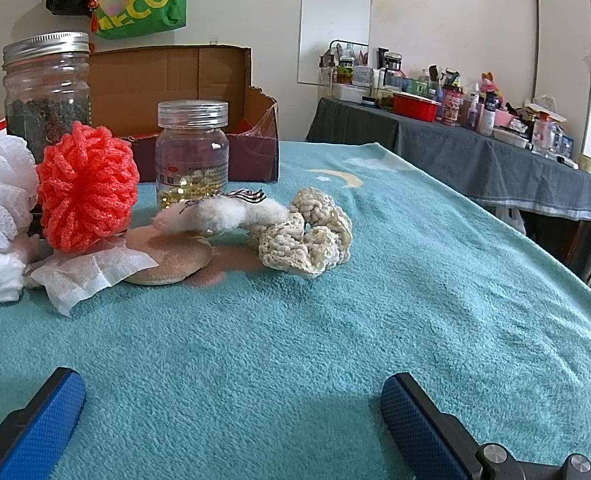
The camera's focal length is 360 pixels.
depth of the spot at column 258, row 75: 1314 mm
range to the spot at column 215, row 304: 148 mm
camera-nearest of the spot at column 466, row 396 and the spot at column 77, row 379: The spot at column 77, row 379
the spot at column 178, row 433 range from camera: 88 mm
